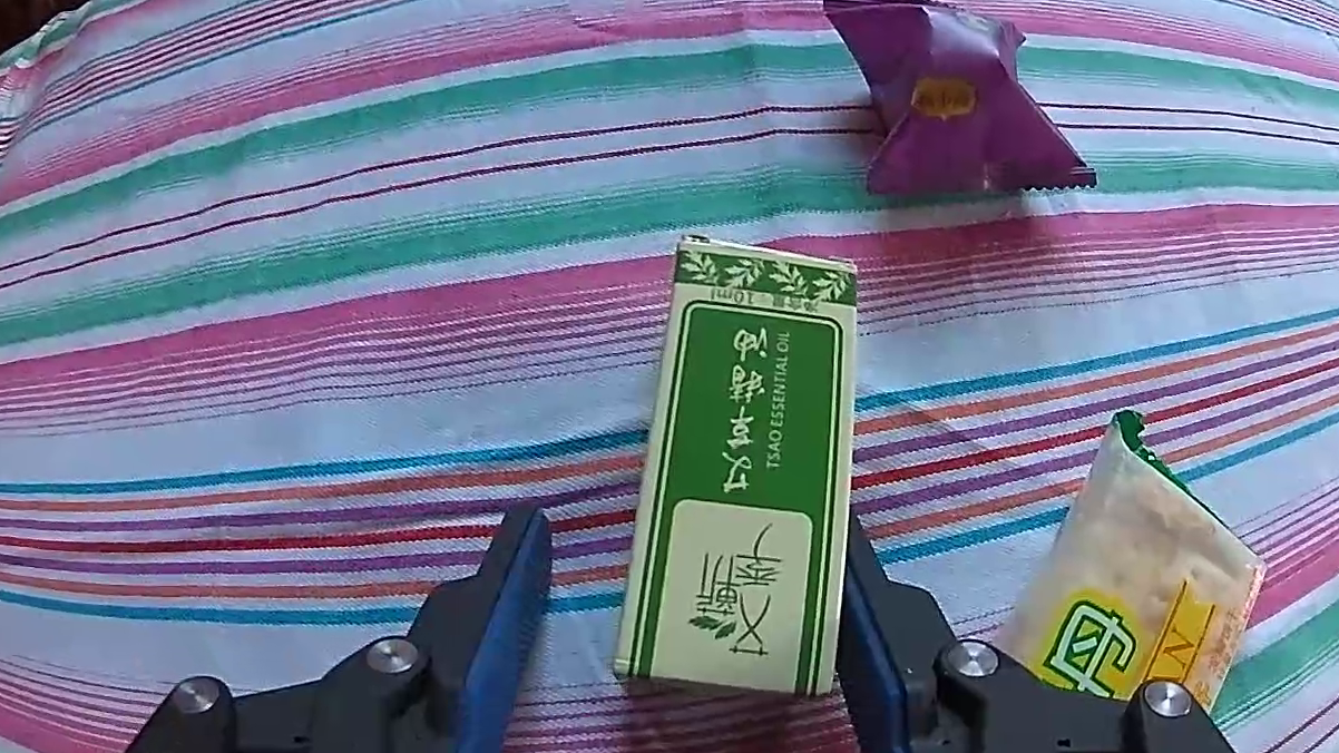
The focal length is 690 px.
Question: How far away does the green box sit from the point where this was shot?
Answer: approximately 0.095 m

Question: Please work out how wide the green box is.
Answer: approximately 0.029 m

